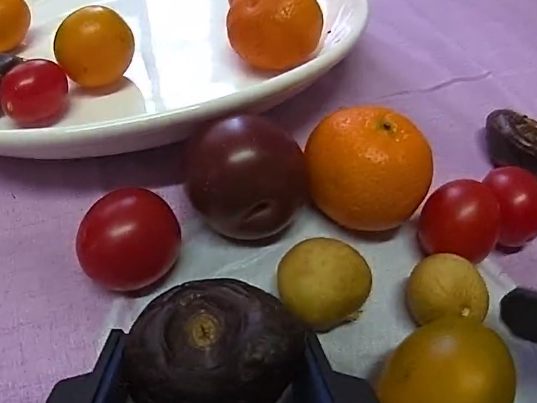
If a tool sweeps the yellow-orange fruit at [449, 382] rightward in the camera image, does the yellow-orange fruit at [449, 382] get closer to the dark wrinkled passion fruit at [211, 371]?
no

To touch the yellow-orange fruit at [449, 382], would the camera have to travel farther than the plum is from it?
no

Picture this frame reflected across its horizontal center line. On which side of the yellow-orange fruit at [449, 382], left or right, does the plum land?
left

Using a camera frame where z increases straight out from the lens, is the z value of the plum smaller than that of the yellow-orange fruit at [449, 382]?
no

